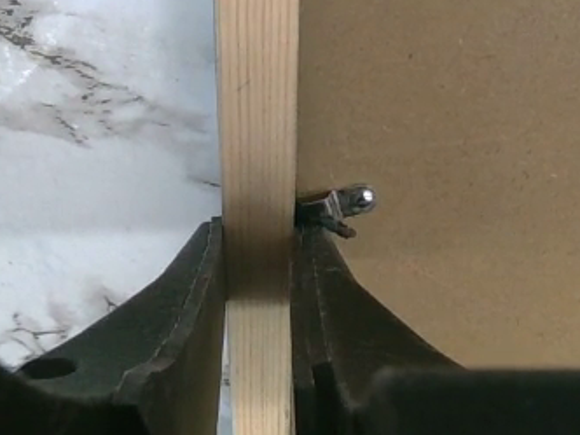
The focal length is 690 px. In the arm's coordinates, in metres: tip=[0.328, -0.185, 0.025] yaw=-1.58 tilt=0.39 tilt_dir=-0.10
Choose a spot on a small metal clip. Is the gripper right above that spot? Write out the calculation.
Small metal clip: at (324, 210)
Where the gripper would land: (267, 243)
Offset right in the picture ≈ 0.012 m
Offset up in the picture ≈ 0.006 m
Picture right, in the arm's axes = (cos(yaw), sin(yaw)) = (cos(-1.58), sin(-1.58)) = (-0.009, -1.000)
Picture up, in the arm's axes = (-sin(yaw), cos(yaw)) = (1.000, -0.009)
Move = offset right × picture right + offset up × picture up = 0.012 × (-0.009, -1.000) + 0.006 × (1.000, -0.009) = (0.006, -0.012) m
New position = tip + move = (0.328, -0.185) + (0.006, -0.012) = (0.334, -0.197) m
Length of the move = √(0.006² + (-0.012)²) = 0.013 m
Lined up (within 0.02 m)? 0.013 < 0.02, so yes
